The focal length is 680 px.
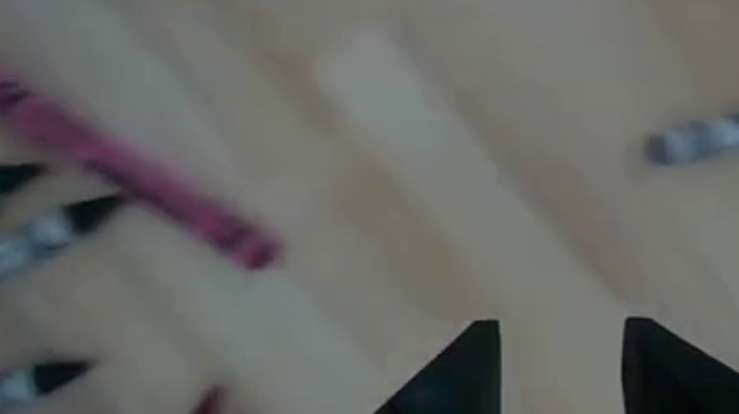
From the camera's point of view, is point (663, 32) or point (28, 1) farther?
point (28, 1)

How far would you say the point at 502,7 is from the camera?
16.5 centimetres

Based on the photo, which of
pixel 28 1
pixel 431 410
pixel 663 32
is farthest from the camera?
pixel 28 1

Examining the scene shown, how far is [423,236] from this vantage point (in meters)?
0.171

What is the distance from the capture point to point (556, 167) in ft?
0.541

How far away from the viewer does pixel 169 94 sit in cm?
17.8

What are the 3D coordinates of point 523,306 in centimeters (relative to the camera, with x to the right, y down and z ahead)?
(4.0, 2.5, 16.8)

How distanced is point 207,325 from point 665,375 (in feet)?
0.421

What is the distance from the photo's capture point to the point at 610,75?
6.35 inches

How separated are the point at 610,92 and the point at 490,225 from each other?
0.045m

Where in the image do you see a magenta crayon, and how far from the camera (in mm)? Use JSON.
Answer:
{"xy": [113, 163], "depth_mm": 181}

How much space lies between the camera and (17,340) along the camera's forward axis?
7.41 inches

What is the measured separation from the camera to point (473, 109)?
0.167 m

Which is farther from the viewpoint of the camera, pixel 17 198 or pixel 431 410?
pixel 17 198

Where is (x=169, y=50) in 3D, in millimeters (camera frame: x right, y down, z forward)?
(-47, -38, 178)

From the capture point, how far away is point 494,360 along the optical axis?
0.286 ft

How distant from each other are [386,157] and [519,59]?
0.134 ft

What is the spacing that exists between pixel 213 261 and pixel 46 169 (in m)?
0.046
